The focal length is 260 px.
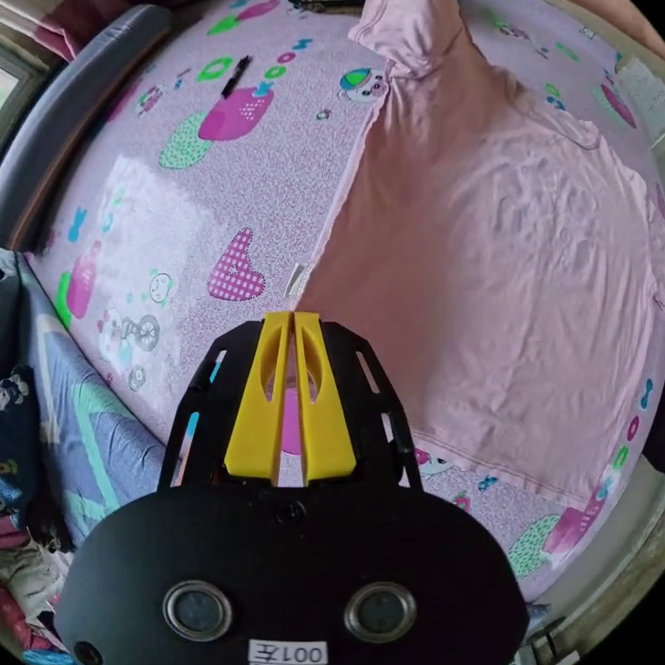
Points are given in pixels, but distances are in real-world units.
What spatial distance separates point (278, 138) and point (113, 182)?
43.5 centimetres

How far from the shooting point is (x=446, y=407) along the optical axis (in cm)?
30.8

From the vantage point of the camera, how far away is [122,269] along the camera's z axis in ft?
1.25

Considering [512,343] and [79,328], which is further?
[79,328]

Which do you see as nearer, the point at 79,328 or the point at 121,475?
the point at 121,475

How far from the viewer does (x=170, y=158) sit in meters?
0.37

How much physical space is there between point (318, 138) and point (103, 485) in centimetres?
76.2

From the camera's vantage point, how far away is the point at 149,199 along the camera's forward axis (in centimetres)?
37.2

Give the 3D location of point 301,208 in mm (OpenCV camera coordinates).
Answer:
(-41, -176, 333)

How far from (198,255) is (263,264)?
0.12 meters

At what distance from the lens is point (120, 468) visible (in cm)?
31.6

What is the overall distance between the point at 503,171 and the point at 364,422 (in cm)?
42.2

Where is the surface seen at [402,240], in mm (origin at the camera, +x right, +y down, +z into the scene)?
(96, -121, 325)

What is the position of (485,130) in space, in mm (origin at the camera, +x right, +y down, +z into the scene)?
(256, -312, 289)

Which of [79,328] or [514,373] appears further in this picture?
[79,328]

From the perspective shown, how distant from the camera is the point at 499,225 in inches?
11.64

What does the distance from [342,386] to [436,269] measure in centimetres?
27.5

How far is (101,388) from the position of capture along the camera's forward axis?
35.4 centimetres

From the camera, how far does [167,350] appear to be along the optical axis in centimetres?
36.2

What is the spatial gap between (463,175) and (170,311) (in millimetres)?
495

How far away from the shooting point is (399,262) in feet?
1.06
